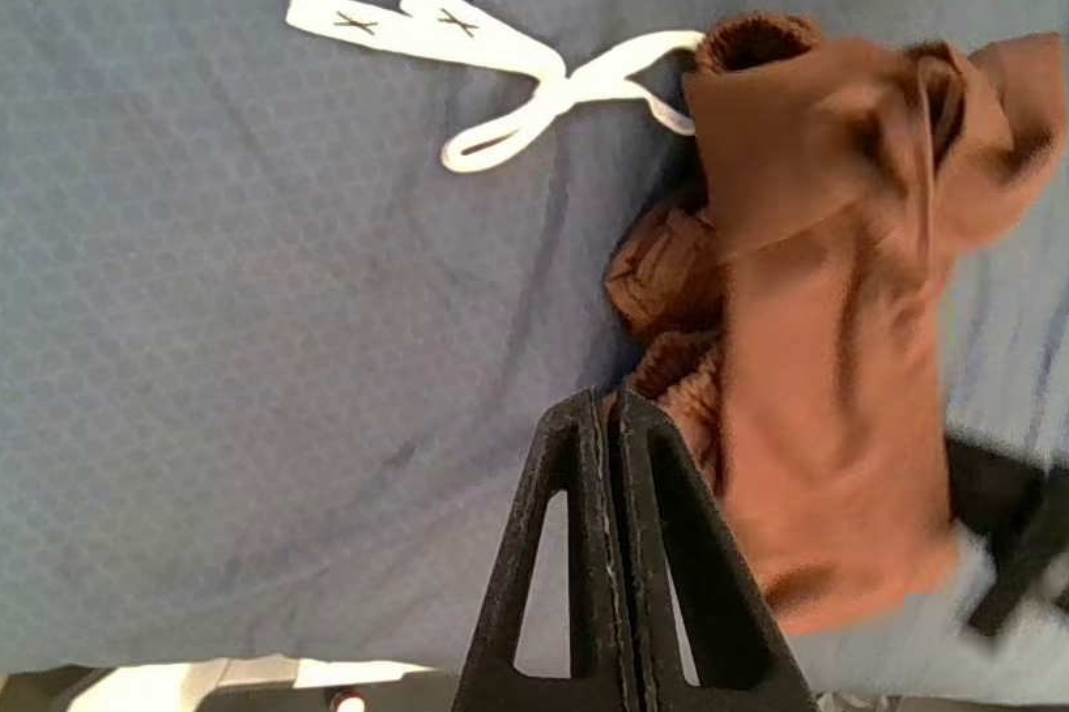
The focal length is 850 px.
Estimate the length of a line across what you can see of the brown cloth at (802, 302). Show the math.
Physical size ≈ 12.9 cm
Edges: (618, 253), (936, 338)
Apparent size = √((936 - 618)² + (338 - 253)²) = 329 px
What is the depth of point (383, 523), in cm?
32.3
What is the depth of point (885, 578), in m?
0.37
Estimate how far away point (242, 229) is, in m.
0.26
